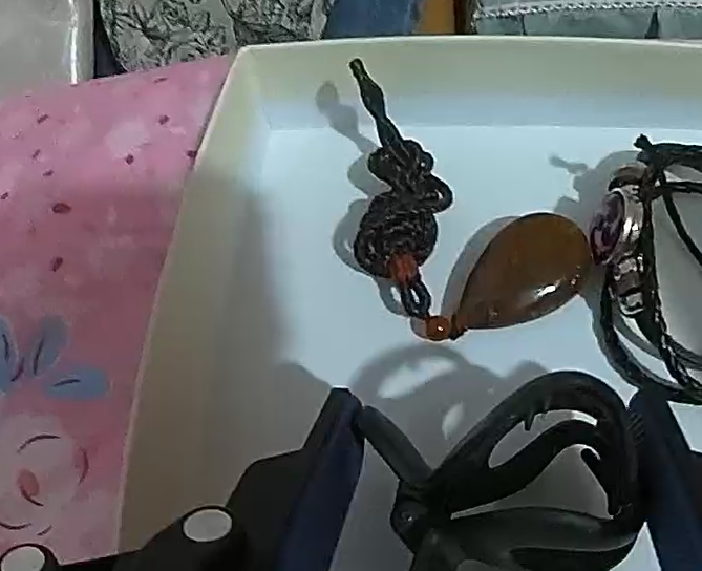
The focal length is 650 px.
Input: the depth at the point at [548, 173], in cm?
Output: 17.2 cm
Input: What distance is the point at [19, 294] from the camera at, in cm?
Output: 16.9 cm
Input: Say whether the point at [201, 494] is located less than 8 cm from the camera that shot this. (Y/N)
Output: N
Input: what depth is the point at [15, 32] at
I need it in cm.
Output: 41.8 cm
Input: distance camera the point at [448, 317]
I need it in cm.
Output: 15.4 cm
Input: So how far away from us is the point at [619, 353] in this picture, in cm?
Output: 14.3 cm
Input: What's the depth of the point at [328, 425] in this frame, in cm?
Output: 10.5 cm
